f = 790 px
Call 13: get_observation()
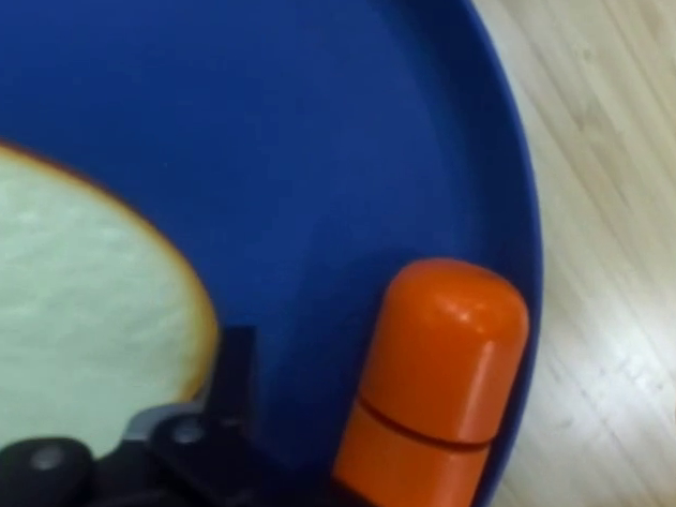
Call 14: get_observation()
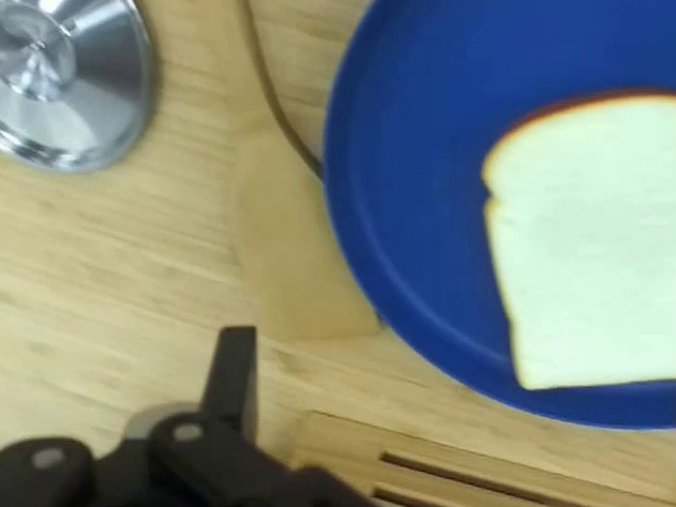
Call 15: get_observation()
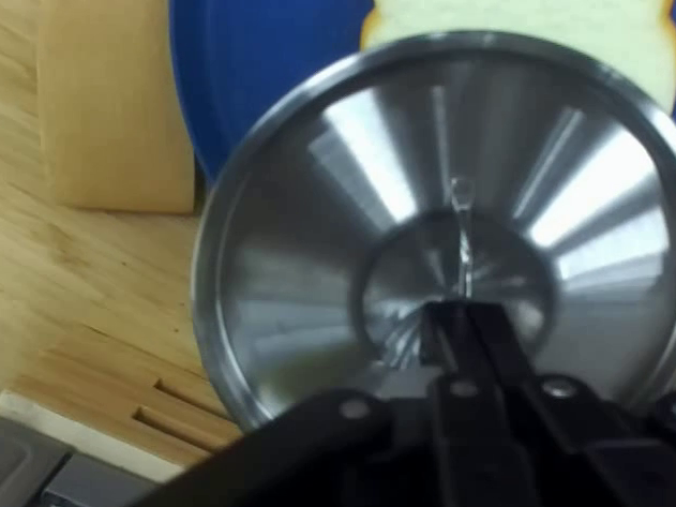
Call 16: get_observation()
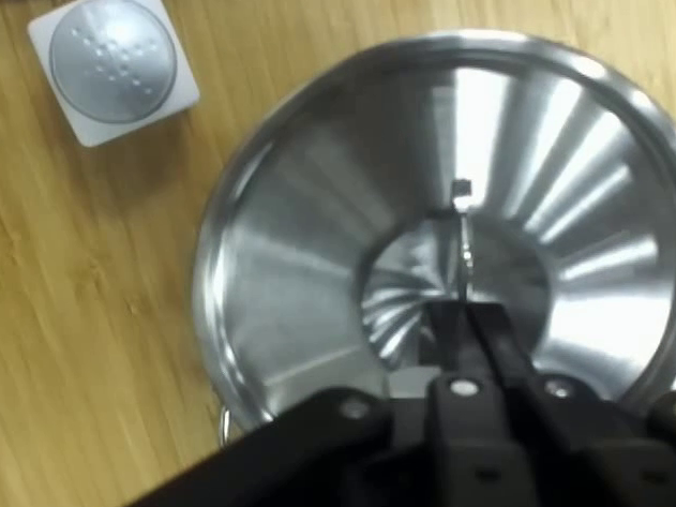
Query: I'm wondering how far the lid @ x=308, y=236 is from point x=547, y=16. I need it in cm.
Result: approximately 15 centimetres
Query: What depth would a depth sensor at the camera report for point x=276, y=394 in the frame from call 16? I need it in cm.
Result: approximately 18 centimetres
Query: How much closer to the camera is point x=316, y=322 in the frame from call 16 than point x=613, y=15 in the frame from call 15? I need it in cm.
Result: 7 centimetres
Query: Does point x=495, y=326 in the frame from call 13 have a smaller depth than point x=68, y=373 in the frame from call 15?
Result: yes
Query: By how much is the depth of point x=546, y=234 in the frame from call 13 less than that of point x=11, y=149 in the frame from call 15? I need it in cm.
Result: 12 centimetres
